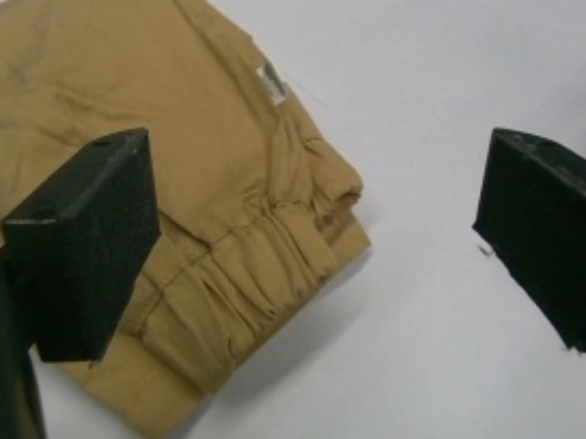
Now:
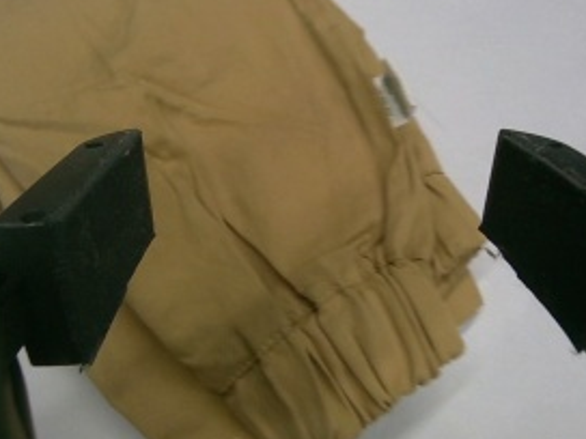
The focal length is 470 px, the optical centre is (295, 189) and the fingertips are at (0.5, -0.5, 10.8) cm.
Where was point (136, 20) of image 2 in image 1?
[47, 40]
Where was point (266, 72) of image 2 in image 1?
[166, 75]
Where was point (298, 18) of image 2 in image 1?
[193, 31]
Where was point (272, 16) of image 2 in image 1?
[170, 31]
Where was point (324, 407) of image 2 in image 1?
[218, 322]
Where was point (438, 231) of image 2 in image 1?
[315, 180]
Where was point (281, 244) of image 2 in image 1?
[180, 203]
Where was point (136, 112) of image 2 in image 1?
[48, 109]
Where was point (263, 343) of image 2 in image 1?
[165, 277]
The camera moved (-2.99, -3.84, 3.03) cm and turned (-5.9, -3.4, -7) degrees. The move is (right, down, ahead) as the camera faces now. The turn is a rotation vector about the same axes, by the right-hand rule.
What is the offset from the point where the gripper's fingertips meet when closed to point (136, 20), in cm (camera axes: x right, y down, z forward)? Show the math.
In image 1: (47, 40)
Lens distortion: small
With the camera's turn undone = (47, 40) rotated by (5.9, 3.4, 7) degrees = (95, -38)
Shift in y = -38 - 20 = -58 px
Pixels from centre = -38 - 189 = -227 px
Depth = (focal length * move down - pixels from centre * move ahead) / shift = (470 * (-3.84) - (-227) * 3.03) / (-58) = (-1804.8 - (-687.81)) / (-58) = -1116.99 / (-58) = 19.3 cm
Right of the camera = (x - centre x) * depth / focal length = (136 - 295) * 19.3 / 470 = -6.5 cm
Down from the camera = (y - centre y) * depth / focal length = (20 - 189) * 19.3 / 470 = -6.9 cm
Offset = (right, down, depth) - fingertips = (-6.5, -6.9, 19.3) - (0.5, -0.5, 10.8) = (-7.0, -6.4, 8.5) cm
Between the fingers? no
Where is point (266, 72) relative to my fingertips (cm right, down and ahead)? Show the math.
In image 1: (166, 75)
Lens distortion: small
With the camera's turn undone = (166, 75) rotated by (5.9, 3.4, 7) degrees = (210, 11)
Shift in y = 11 - 72 = -61 px
Pixels from centre = 11 - 189 = -178 px
Depth = (focal length * move down - pixels from centre * move ahead) / shift = (470 * (-3.84) - (-178) * 3.03) / (-61) = (-1804.8 - (-539.34)) / (-61) = -1265.46 / (-61) = 20.7 cm
Right of the camera = (x - centre x) * depth / focal length = (266 - 295) * 20.7 / 470 = -1.3 cm
Down from the camera = (y - centre y) * depth / focal length = (72 - 189) * 20.7 / 470 = -5.2 cm
Offset = (right, down, depth) - fingertips = (-1.3, -5.2, 20.7) - (0.5, -0.5, 10.8) = (-1.8, -4.7, 9.9) cm
Between the fingers? no
